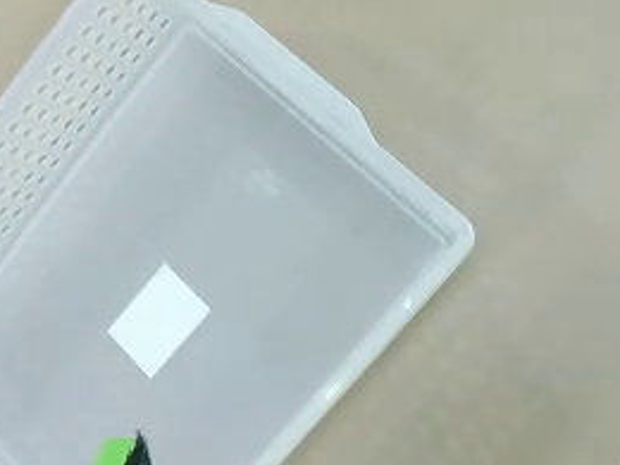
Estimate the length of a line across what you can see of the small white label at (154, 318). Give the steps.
Real span: about 3.6 cm
Endpoints: (133, 299), (183, 344)
Span in the image = sqrt((183 - 133)^2 + (344 - 299)^2) = 67 px
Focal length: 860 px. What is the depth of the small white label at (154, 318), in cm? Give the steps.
Distance = focal length * real span / span in the image = 860 * 3.6 / 67 = 46.2 cm
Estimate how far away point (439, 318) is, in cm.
40.4
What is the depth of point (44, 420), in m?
0.44
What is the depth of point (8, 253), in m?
0.46
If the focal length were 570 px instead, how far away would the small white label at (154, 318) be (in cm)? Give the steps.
Distance = focal length * real span / span in the image = 570 * 3.6 / 67 = 30.6 cm
